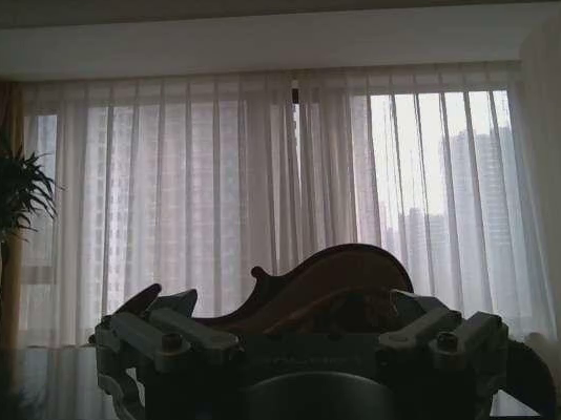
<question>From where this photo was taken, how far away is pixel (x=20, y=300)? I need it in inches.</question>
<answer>109.8 in from the camera.</answer>
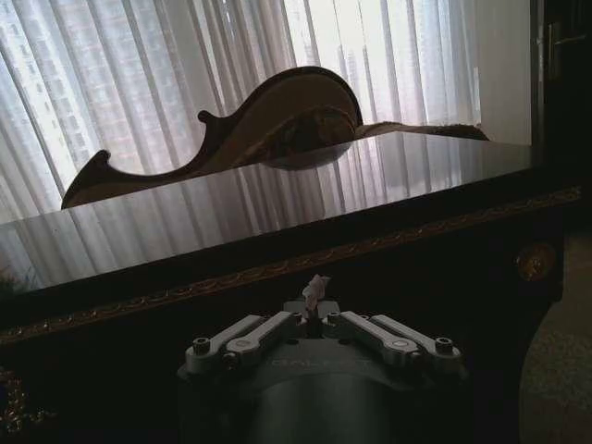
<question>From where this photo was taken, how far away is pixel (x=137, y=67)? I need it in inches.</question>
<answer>89.1 in from the camera.</answer>
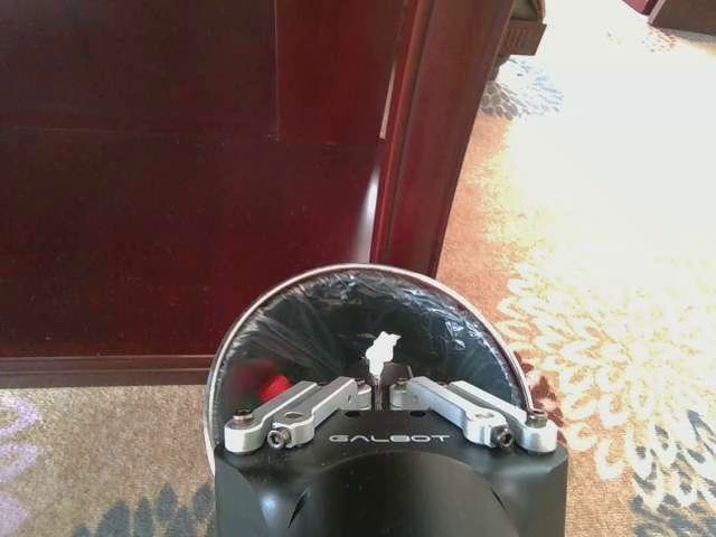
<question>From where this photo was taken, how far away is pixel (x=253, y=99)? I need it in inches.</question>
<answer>27.5 in from the camera.</answer>
